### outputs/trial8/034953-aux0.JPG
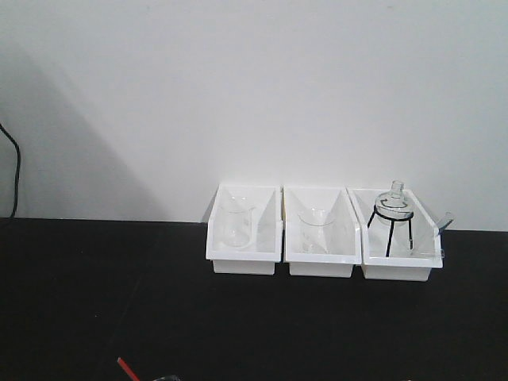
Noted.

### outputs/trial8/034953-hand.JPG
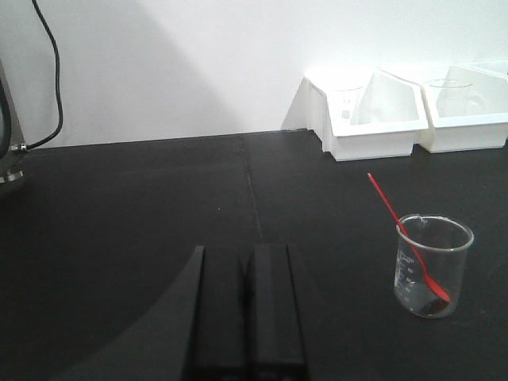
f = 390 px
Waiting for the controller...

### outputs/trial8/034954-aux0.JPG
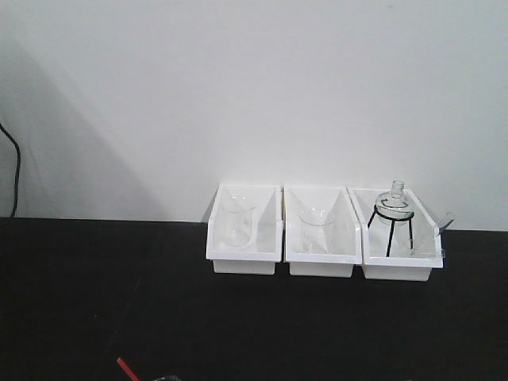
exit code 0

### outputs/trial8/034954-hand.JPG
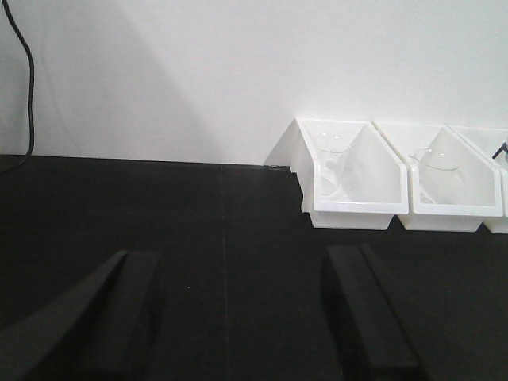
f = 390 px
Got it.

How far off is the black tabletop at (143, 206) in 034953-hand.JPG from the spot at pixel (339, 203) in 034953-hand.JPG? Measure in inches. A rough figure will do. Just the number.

11

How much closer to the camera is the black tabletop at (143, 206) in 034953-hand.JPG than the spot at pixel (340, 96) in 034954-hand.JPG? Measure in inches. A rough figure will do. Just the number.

8

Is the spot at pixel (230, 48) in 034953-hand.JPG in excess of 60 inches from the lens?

No.

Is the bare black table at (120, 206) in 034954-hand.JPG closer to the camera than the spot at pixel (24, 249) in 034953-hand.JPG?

No.

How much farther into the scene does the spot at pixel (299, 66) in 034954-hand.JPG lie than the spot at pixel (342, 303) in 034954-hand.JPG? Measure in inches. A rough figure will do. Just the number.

24

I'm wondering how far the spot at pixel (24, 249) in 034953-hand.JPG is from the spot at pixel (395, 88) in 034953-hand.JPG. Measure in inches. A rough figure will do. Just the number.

25

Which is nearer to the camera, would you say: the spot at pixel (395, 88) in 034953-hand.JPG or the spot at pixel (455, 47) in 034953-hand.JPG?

spot at pixel (395, 88) in 034953-hand.JPG

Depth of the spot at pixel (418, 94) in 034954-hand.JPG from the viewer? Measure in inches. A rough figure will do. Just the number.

30

